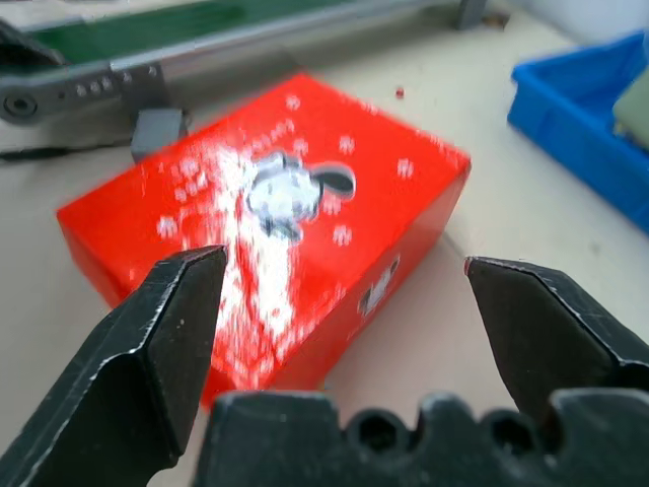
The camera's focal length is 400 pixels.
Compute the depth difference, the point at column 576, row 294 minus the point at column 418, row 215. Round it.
Looks like -16 cm.
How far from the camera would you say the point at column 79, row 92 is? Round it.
I'd estimate 33 cm.
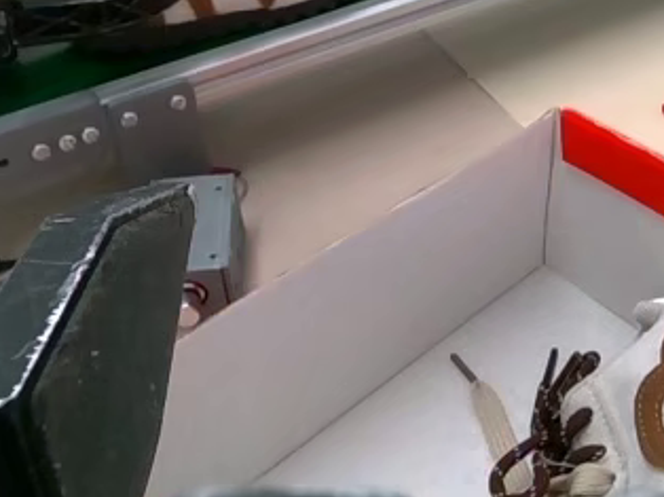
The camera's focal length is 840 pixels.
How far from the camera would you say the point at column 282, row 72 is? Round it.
I'd estimate 40 cm.
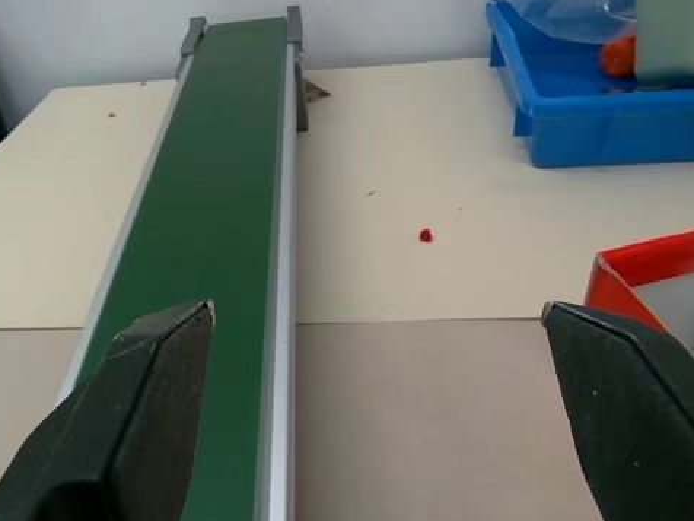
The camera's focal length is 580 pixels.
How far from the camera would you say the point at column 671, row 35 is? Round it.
I'd estimate 42 cm.
